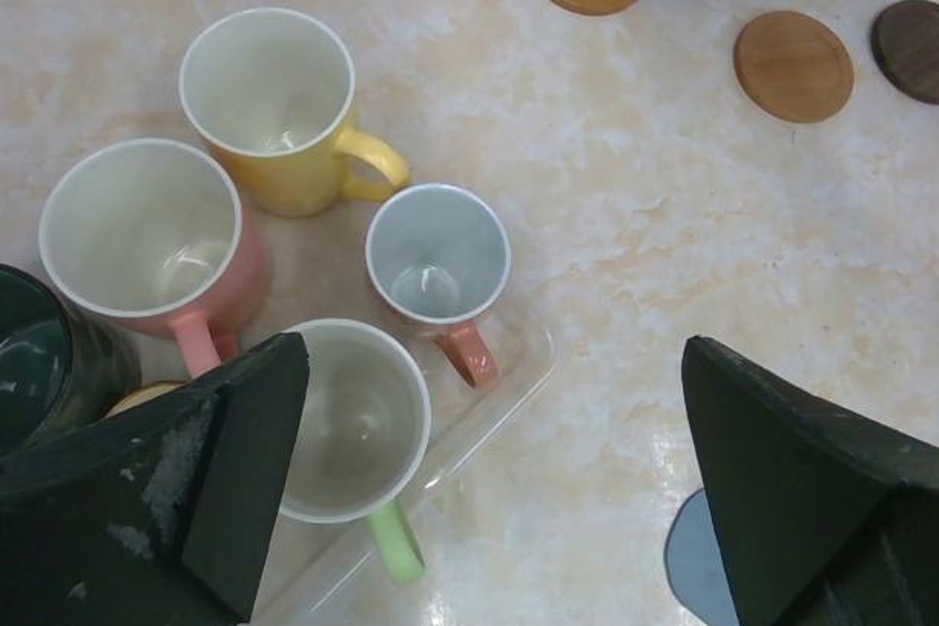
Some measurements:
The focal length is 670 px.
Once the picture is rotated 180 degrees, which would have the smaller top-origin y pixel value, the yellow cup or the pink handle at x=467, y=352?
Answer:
The pink handle
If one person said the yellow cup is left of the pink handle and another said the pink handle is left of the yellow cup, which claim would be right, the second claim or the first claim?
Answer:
The first claim
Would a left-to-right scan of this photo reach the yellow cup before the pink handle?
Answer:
Yes
